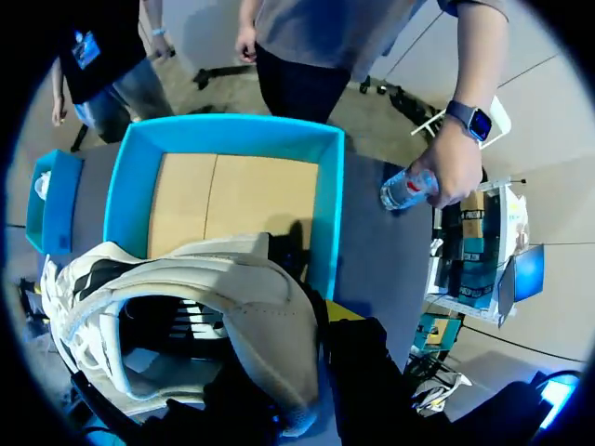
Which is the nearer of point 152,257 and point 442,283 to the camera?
point 152,257

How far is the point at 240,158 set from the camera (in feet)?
1.177

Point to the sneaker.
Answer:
(186,296)

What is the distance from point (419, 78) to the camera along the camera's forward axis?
3.565 feet

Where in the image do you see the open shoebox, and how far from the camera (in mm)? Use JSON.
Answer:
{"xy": [224, 190], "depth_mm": 352}

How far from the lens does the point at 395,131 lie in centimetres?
137.2

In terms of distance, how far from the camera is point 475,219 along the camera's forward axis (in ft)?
2.805

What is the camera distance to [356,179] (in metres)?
0.414

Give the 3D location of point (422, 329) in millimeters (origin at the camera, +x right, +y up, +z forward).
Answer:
(905, -817, 1241)

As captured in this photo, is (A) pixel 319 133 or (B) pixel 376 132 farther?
(B) pixel 376 132

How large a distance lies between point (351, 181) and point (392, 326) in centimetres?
36.5

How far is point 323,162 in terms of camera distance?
34.4cm

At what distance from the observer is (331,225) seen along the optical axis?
0.859ft

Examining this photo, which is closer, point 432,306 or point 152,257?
point 152,257

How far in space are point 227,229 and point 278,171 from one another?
0.497 feet

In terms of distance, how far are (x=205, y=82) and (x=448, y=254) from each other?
2.197m

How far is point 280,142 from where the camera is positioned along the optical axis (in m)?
0.307

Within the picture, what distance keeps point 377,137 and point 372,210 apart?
3.921ft

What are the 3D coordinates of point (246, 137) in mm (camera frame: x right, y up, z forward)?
(-106, 151, 290)
